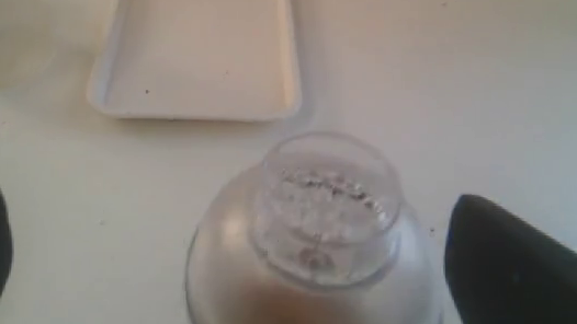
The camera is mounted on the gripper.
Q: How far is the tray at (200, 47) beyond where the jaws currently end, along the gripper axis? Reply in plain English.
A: The approach-axis offset between the TCP and the tray at (200, 47) is 403 millimetres.
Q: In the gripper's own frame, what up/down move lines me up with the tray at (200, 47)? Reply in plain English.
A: The up/down offset of the tray at (200, 47) from the tool axis, in the tool frame, is 58 millimetres down.
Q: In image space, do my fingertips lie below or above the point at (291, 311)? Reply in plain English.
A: In the photo, the fingertips are above the point at (291, 311).
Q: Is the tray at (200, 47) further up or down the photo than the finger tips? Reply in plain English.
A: The tray at (200, 47) is further up in the photo.
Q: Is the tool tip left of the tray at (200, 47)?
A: nope
